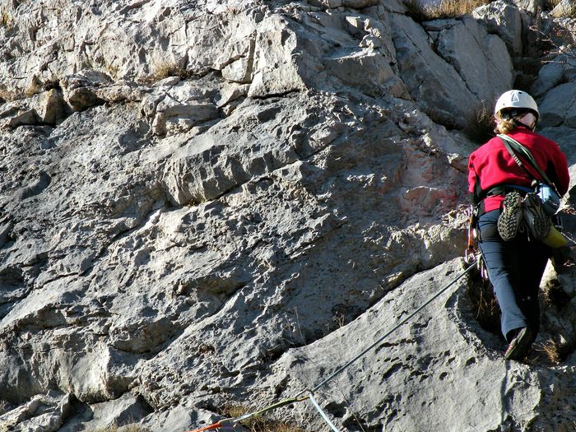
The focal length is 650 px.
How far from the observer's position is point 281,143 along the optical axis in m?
6.27

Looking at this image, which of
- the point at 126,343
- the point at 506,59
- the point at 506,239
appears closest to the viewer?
the point at 506,239

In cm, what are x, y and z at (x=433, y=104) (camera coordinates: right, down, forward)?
(160, -123, 717)

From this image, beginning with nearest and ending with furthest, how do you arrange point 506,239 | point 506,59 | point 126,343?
point 506,239 → point 126,343 → point 506,59

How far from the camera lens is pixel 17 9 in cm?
953

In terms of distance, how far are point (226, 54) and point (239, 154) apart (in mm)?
1586

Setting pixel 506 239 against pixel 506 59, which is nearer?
pixel 506 239

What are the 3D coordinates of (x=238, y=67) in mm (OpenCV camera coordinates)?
(-548, -1630, 7147)

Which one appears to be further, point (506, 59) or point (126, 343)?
point (506, 59)

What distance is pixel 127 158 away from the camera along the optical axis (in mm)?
6953

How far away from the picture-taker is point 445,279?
5310 millimetres

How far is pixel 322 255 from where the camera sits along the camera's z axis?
5.76m

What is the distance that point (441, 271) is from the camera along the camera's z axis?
541cm

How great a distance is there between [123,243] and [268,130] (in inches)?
71.0

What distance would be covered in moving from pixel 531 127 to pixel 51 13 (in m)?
6.76

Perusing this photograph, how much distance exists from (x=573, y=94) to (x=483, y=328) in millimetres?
3949

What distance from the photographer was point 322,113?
250 inches

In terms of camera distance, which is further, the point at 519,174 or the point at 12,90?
the point at 12,90

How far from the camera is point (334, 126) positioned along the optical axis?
622 centimetres

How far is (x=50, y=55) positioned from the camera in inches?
341

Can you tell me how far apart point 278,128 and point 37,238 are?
9.01ft

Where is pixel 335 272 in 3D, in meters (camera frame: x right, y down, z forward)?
(0.41, 0.50, 5.70)

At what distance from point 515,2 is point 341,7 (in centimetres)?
347
